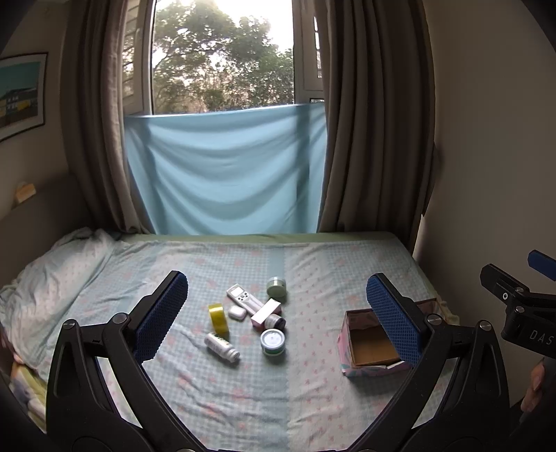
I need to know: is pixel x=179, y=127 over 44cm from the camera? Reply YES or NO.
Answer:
YES
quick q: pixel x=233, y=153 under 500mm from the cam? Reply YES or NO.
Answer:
NO
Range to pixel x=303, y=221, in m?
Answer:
1.293
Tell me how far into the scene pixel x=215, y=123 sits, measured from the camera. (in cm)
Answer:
104.8
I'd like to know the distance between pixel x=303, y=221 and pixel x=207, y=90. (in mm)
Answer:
957
